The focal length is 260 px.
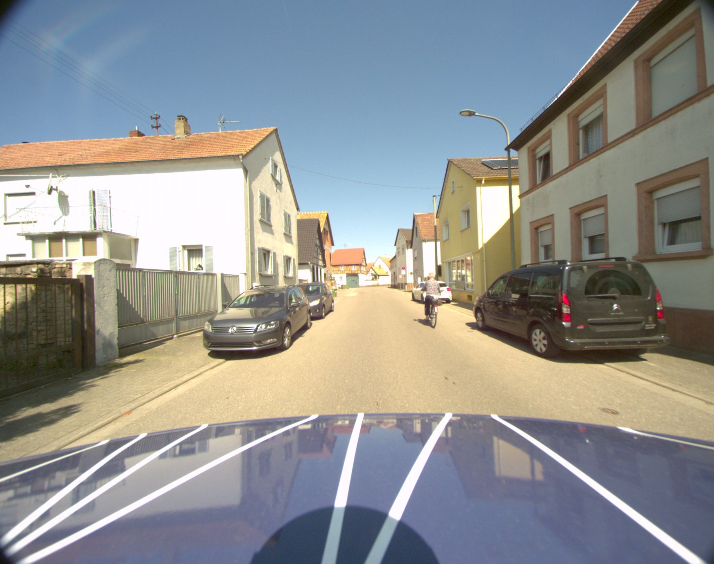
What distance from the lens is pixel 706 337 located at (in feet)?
14.7

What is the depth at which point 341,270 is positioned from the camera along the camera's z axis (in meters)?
71.4

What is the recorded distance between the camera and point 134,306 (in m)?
6.13

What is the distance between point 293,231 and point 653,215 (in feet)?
52.0

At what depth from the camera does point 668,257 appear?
528 centimetres

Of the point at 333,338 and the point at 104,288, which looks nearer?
the point at 104,288

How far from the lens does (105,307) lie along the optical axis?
16.7 ft

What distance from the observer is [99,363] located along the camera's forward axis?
494 centimetres

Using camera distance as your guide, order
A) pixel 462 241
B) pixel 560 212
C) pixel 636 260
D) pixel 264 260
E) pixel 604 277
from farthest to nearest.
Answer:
1. pixel 462 241
2. pixel 264 260
3. pixel 560 212
4. pixel 636 260
5. pixel 604 277

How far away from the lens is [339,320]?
1131 cm

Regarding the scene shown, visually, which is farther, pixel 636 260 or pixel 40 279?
pixel 636 260

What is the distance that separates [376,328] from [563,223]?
6645mm

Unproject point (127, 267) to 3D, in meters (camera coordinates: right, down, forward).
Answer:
(-9.36, -0.61, 10.86)

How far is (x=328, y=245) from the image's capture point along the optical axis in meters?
34.9

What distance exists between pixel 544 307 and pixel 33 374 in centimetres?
956

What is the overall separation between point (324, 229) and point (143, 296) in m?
26.5

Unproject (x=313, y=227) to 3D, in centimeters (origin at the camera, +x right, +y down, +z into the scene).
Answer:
(-401, -516, 2481)

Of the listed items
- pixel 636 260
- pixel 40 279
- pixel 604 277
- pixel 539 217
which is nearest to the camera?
pixel 604 277

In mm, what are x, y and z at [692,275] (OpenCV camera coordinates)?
(6186, -116, 4671)

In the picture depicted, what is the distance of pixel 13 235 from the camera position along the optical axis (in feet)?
38.0

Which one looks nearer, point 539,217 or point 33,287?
point 33,287

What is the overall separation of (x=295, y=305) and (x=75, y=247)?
30.7 ft

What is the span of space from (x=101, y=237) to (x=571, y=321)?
47.3 ft
